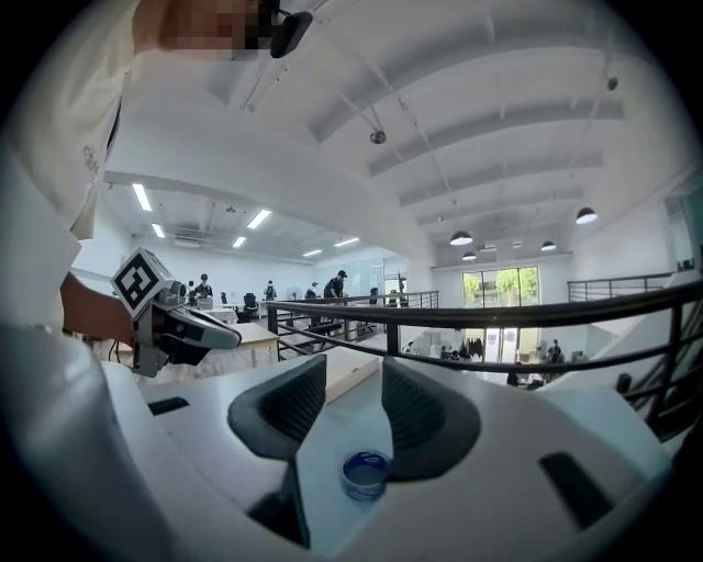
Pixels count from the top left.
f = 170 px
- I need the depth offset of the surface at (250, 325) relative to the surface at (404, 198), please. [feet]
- Roughly -9.0 ft.
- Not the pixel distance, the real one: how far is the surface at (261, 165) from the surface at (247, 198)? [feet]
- Roughly 1.7 ft.
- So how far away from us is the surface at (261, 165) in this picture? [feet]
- Roughly 5.6 ft.
